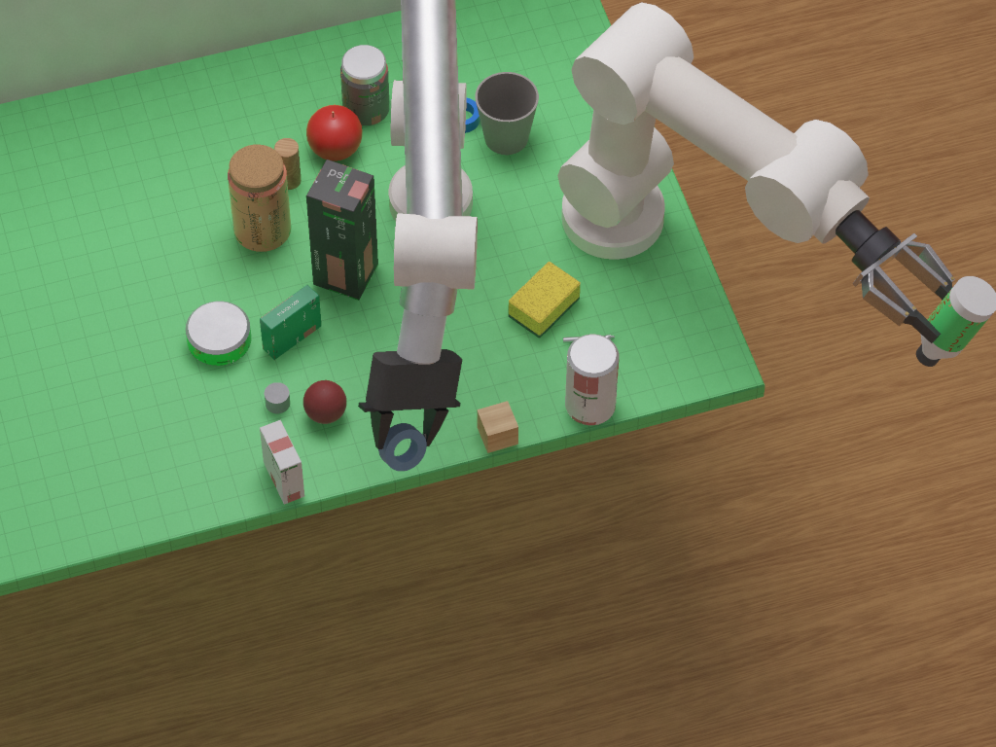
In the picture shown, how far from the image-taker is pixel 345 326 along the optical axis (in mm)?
3968

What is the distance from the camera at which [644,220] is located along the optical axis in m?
4.023

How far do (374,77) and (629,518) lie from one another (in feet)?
2.883

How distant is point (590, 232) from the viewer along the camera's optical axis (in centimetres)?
401.1

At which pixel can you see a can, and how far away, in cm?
(218, 333), 391.9 cm

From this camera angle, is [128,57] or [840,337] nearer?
[128,57]

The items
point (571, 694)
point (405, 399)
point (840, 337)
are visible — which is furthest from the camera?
point (840, 337)

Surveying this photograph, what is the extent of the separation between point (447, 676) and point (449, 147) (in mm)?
1117

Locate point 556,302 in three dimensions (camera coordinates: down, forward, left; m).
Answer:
(-0.094, 3.945, -0.078)

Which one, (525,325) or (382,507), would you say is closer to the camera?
(525,325)

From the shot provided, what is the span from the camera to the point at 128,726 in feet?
14.329

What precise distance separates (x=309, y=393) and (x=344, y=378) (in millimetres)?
85

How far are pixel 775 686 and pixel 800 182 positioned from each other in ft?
3.327

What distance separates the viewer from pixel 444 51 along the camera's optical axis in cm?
360.4

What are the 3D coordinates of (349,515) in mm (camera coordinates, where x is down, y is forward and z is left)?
(216, 4566, 226)

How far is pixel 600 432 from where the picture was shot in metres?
3.892

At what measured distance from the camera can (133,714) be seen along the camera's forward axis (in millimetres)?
4378

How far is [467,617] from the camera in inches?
175.97
